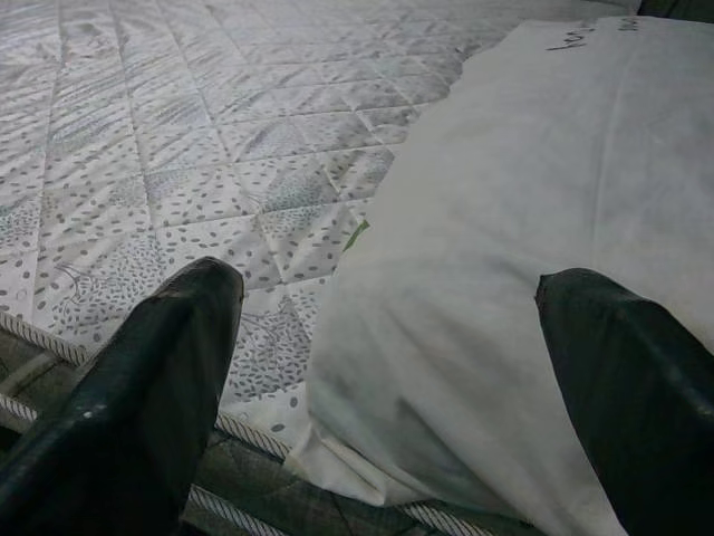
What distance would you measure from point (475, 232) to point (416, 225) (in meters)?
0.04

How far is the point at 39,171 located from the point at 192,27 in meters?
0.51

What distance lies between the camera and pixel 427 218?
277 mm

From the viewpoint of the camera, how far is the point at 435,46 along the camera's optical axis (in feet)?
2.86

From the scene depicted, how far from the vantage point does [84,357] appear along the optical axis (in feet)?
1.10

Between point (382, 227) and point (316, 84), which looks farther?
point (316, 84)

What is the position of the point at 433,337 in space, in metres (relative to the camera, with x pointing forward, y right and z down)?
(0.233, 0.038, 0.039)

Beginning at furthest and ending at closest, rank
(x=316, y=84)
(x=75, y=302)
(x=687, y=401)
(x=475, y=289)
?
(x=316, y=84) > (x=75, y=302) > (x=475, y=289) > (x=687, y=401)

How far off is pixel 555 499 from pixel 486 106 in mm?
273

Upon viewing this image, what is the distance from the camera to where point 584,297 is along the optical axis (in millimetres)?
85

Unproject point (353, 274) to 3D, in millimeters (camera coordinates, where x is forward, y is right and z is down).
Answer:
(285, -4, 7)

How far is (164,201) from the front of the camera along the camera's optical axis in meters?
0.47

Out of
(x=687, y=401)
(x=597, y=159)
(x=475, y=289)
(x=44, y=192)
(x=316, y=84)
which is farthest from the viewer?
(x=316, y=84)

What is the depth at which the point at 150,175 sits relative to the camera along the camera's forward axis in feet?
1.65

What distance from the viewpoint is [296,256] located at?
427 millimetres

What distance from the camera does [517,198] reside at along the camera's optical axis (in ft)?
0.84

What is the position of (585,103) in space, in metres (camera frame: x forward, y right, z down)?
(0.303, 0.150, -0.106)

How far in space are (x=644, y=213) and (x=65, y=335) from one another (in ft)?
1.30

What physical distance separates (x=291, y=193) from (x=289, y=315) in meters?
0.17

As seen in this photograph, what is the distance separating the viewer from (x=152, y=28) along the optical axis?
2.792 feet

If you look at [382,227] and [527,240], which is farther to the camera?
[382,227]

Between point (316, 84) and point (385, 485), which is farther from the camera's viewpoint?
point (316, 84)

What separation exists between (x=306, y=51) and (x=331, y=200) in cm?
44.5
